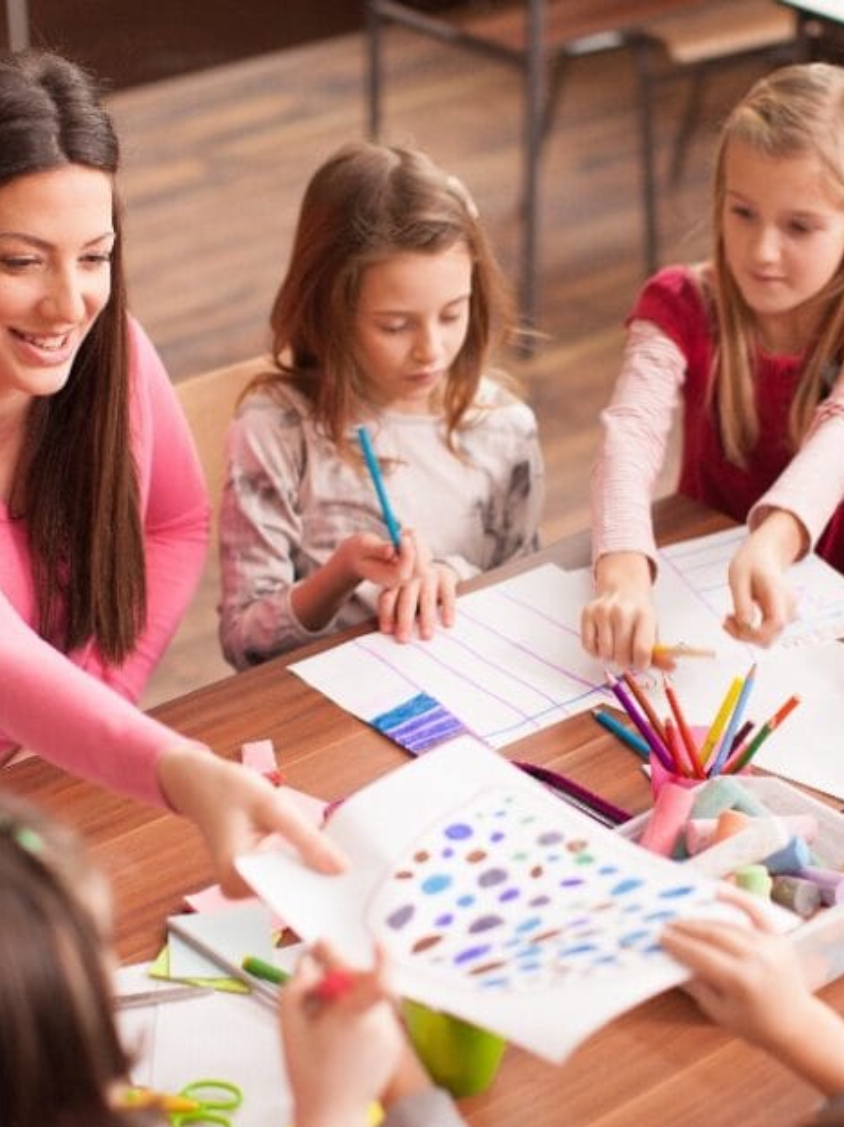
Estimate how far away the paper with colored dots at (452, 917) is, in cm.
120.2
